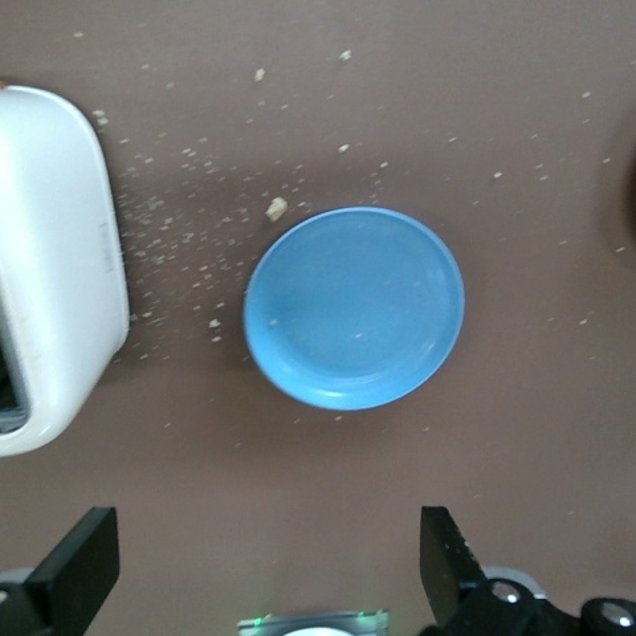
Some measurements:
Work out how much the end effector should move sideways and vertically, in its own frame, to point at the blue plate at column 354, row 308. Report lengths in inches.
2.2 in to the right and 1.9 in up
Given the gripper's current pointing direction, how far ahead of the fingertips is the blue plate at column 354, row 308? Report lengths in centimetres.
~31.8 cm
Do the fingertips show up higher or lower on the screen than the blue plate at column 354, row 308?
lower
